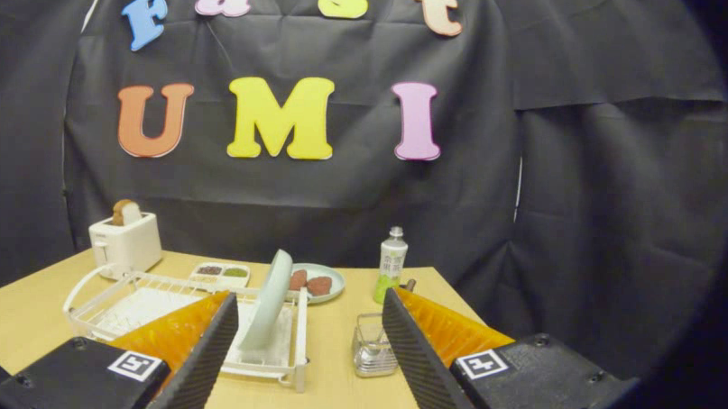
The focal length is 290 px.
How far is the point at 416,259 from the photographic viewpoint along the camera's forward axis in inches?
39.84

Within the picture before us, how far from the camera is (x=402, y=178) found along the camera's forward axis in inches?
37.52

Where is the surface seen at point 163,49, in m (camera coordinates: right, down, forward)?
(-0.695, -0.634, 0.708)

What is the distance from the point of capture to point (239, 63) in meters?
0.792

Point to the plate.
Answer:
(271, 300)

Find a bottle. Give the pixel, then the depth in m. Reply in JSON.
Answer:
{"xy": [391, 264], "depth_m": 0.638}

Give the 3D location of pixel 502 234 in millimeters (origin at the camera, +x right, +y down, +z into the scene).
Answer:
(527, 138, 999)

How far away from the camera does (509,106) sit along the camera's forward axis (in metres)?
0.914

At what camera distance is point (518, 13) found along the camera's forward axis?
2.408 feet

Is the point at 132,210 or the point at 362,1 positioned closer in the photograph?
the point at 132,210

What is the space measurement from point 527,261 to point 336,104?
0.914 m

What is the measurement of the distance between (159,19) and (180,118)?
0.512 meters

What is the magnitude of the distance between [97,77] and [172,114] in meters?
0.430

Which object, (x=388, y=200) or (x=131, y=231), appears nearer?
(x=131, y=231)

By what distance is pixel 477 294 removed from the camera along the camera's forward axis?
3.442ft

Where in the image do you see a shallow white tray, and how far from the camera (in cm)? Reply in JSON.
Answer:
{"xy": [220, 272], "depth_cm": 71.9}

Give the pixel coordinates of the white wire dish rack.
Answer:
(152, 302)

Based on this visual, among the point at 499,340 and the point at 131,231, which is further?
the point at 131,231

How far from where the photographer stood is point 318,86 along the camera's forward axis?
2.814 feet

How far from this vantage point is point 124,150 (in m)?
0.755

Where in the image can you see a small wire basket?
[373, 345]

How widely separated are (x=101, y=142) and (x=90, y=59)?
436mm

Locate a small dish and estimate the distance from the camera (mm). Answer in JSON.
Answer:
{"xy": [336, 284], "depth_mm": 735}
